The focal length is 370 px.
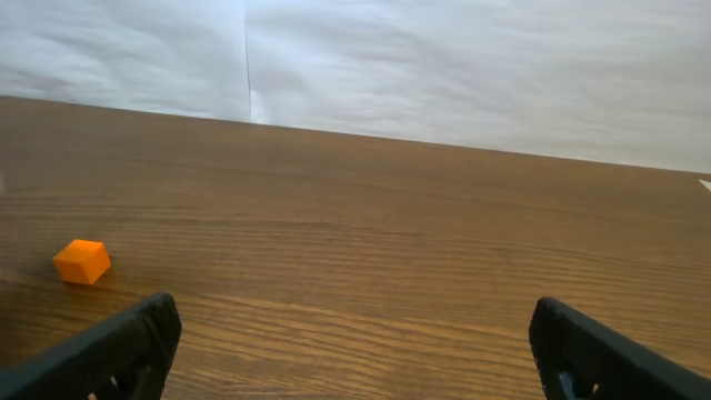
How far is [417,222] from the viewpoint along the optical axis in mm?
431

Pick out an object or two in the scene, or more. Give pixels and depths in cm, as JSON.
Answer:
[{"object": "white wall", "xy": [444, 67], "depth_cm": 56.1}, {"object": "orange cube", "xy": [81, 263], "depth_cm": 30.2}]

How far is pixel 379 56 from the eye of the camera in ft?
1.842

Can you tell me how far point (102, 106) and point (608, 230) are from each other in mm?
827

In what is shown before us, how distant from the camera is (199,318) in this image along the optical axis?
0.961ft

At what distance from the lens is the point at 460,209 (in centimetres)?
46.2

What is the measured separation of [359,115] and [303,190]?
8.29 inches

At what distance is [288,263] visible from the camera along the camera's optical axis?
35.6 centimetres

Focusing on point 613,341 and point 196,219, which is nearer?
point 613,341

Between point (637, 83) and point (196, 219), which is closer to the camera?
point (196, 219)

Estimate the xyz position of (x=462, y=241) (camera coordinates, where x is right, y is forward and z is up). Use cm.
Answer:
(12.2, 40.7, -4.2)

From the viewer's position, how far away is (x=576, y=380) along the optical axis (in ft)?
0.272

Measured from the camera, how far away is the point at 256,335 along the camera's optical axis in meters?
0.284

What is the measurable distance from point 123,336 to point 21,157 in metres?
0.577

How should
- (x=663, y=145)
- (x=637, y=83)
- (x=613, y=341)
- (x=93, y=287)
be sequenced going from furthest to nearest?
(x=663, y=145) > (x=637, y=83) > (x=93, y=287) > (x=613, y=341)

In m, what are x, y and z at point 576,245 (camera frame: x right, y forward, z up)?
(0.257, 0.418, -0.048)

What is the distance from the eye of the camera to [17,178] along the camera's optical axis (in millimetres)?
445

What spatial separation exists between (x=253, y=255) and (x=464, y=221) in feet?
0.817
